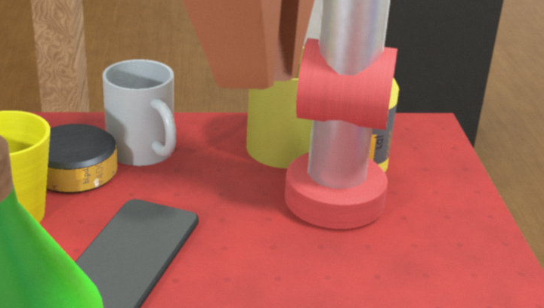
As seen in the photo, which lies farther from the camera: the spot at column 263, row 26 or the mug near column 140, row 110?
the mug near column 140, row 110
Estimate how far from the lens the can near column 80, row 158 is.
81.1 centimeters
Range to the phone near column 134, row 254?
73.4 centimeters
